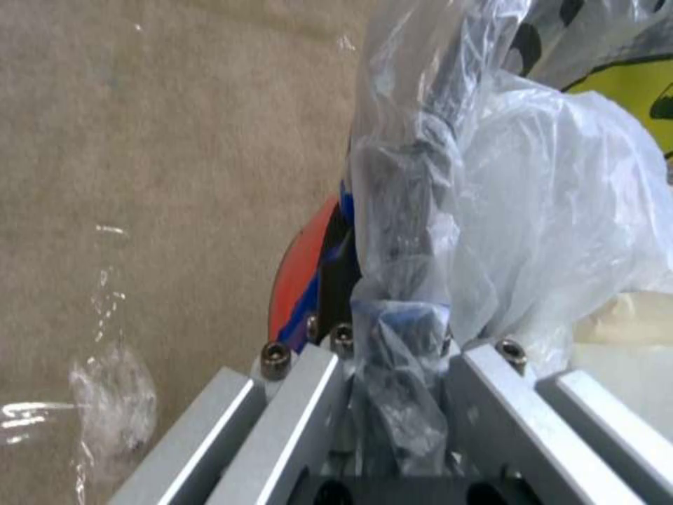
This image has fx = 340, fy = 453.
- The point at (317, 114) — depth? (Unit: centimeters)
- 69.2 cm.
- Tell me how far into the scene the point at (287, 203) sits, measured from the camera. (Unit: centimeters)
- 58.5 cm.
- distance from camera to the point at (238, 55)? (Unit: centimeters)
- 67.0 cm.
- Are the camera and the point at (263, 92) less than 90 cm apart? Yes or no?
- Yes.
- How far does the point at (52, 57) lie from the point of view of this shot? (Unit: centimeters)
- 52.6 cm.
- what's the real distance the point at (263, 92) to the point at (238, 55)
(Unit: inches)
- 3.1 in.
